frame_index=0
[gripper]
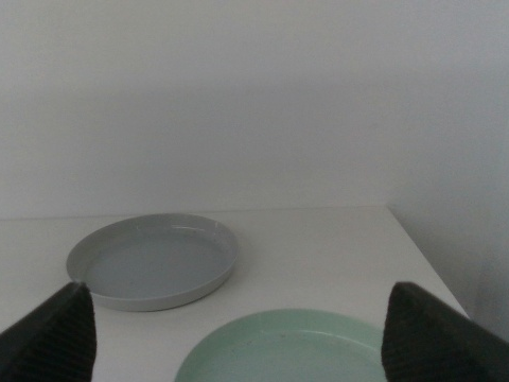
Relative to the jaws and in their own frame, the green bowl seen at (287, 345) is 5.5 cm right, 18.2 cm down and 22.9 cm forward.
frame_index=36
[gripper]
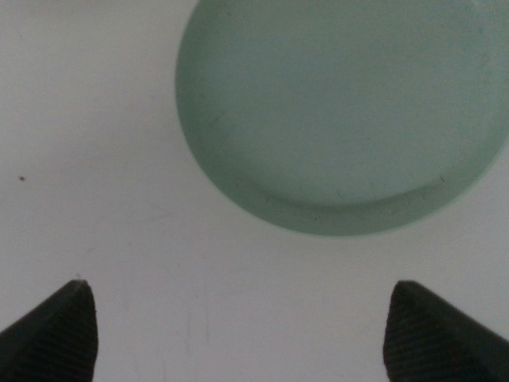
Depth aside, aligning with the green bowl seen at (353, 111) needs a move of 7.3 cm right and 2.1 cm up.
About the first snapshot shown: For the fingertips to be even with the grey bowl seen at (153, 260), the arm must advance 38.1 cm.
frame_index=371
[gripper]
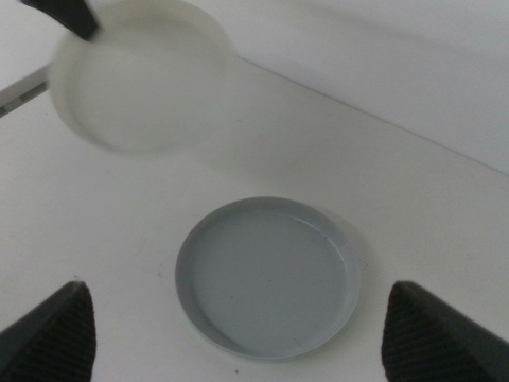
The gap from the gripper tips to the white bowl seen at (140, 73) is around 40.9 cm.
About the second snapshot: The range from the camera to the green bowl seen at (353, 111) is 27.2 cm.
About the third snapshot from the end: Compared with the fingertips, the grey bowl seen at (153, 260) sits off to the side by 7.5 cm left.
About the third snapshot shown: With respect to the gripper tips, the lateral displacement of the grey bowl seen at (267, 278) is 4.9 cm right.
